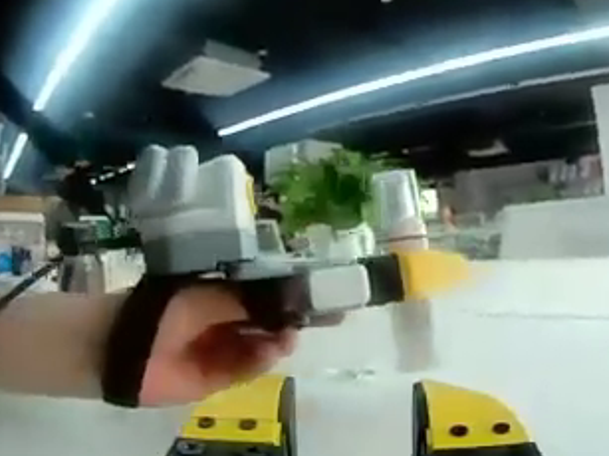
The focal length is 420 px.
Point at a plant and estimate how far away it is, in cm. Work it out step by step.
Pixel: (330, 189)
Edge pixels: (327, 158), (344, 229)
Span in the image = √((344 − 327)² + (229 − 158)²) = 73 px
Real span ≈ 17.2 cm
Distance = focal length × real span / span in the image = 420 × 17.2 / 73 = 99.0 cm
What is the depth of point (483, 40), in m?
3.742
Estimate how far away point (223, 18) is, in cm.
322.8
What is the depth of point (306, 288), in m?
0.202
